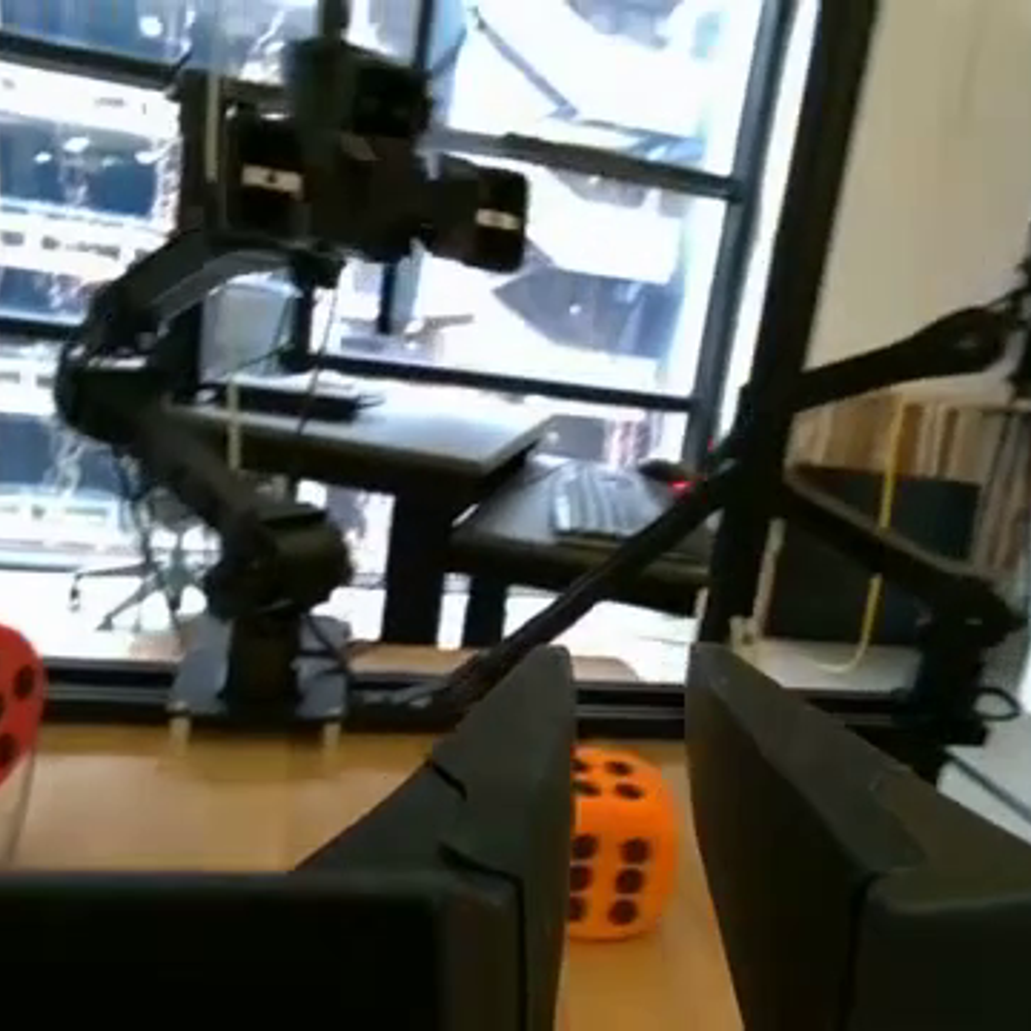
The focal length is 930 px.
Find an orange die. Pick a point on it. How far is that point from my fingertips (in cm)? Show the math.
Where the fingertips would meet: at (619, 686), depth ≈ 11.0 cm
Orange die: at (622, 854), depth ≈ 50.2 cm
Forward = object depth - fingertip depth = 50.2 - 11.0 = 39.2 cm
Right of the fingertips ≈ 3.9 cm
Down from the fingertips ≈ 16.0 cm
Straight-line distance = sqrt(forward^2 + right^2 + down^2) = sqrt(39.2^2 + 3.9^2 + 16.0^2) = 42.5 cm
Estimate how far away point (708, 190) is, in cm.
356.1
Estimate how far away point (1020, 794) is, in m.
2.840
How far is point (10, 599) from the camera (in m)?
2.862
